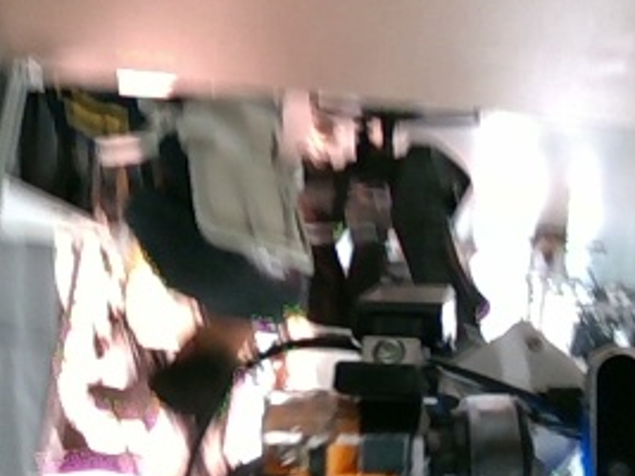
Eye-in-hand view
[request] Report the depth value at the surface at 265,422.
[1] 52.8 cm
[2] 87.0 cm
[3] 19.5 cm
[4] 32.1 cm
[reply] 4
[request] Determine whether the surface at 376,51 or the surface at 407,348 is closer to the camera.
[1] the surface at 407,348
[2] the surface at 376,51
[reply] 1
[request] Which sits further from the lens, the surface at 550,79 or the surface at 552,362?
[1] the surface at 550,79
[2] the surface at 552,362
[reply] 1
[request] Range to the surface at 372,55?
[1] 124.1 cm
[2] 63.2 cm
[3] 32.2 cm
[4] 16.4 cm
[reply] 1
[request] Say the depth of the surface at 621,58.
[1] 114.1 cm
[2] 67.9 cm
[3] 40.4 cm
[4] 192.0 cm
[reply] 1
